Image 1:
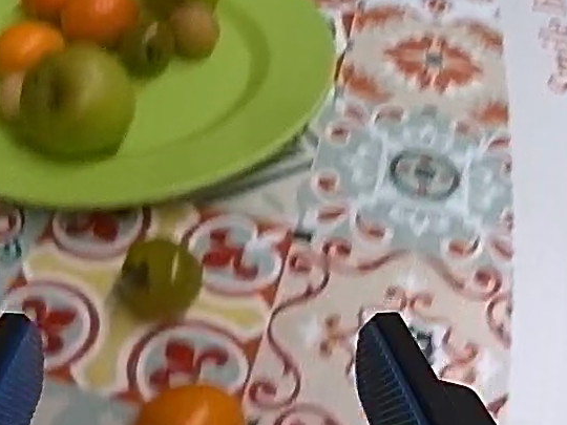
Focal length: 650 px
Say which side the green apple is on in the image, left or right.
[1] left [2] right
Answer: 1
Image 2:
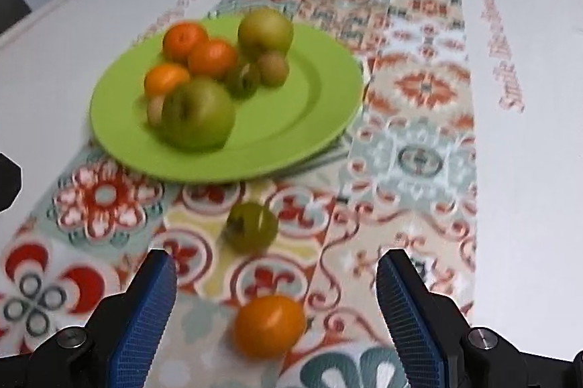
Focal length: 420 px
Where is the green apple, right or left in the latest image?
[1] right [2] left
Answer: 2
